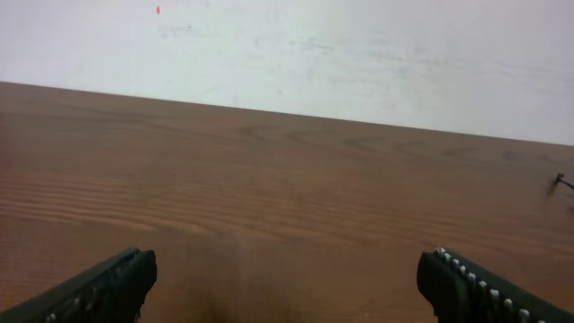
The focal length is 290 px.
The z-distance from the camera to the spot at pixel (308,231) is 33.0cm.
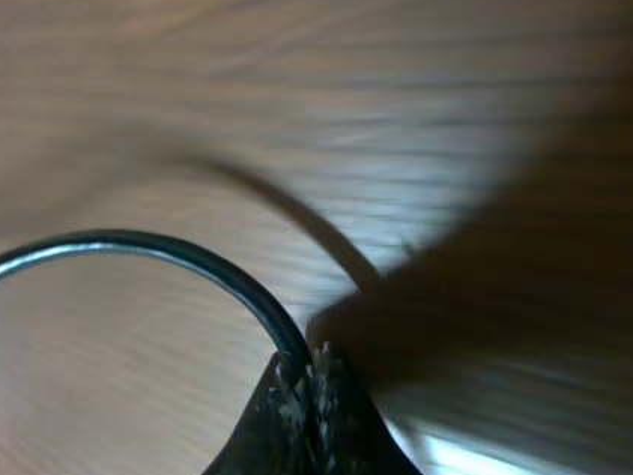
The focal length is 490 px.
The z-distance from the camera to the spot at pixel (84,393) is 14.9cm.
